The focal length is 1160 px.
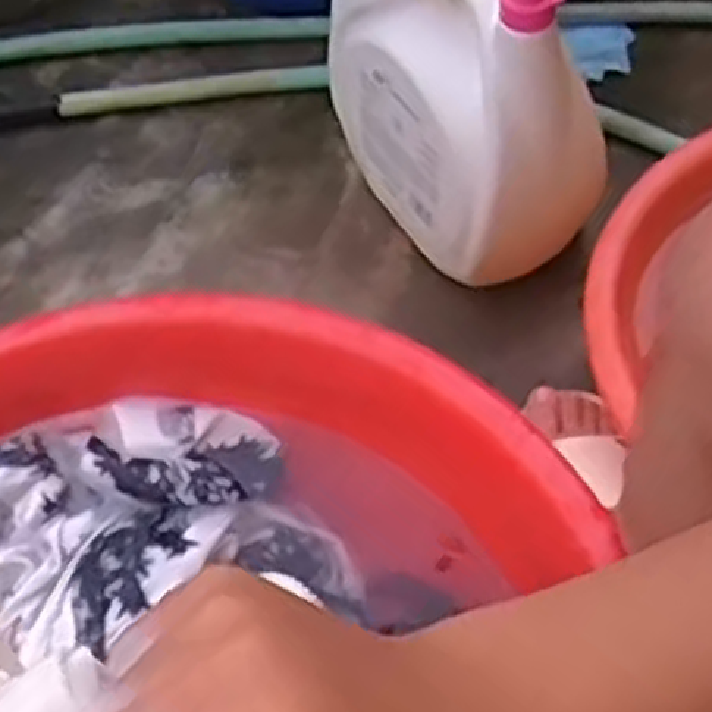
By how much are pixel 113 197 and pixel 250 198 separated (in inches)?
4.72

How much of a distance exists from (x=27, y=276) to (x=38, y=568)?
32.1cm

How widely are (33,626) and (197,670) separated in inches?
20.29

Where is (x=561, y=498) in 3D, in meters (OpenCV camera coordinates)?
(0.113, 0.078, 0.634)

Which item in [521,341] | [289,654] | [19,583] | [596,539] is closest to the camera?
[289,654]

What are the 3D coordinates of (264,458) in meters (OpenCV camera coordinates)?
(-0.059, 0.067, 0.755)

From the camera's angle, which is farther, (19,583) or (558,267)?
(558,267)

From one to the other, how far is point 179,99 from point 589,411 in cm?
48.4

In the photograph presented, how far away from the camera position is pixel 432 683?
255 mm

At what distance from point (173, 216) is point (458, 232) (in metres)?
0.27

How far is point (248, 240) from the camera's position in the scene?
99.8cm

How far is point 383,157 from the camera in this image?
3.024 ft

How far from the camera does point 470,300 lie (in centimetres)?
95.2

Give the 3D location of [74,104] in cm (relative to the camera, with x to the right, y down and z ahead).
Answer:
(-25.4, -22.7, 104.9)

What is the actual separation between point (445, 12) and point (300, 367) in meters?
0.27

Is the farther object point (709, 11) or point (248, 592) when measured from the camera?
point (709, 11)

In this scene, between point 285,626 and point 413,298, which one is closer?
point 285,626

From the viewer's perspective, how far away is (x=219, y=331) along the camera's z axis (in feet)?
2.40

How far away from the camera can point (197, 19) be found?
1114 mm

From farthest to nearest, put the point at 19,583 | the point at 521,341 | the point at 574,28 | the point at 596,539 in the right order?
the point at 574,28 → the point at 521,341 → the point at 19,583 → the point at 596,539

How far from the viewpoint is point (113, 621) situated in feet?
2.27

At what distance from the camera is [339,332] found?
0.71 meters

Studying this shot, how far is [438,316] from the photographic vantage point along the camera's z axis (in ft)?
3.15
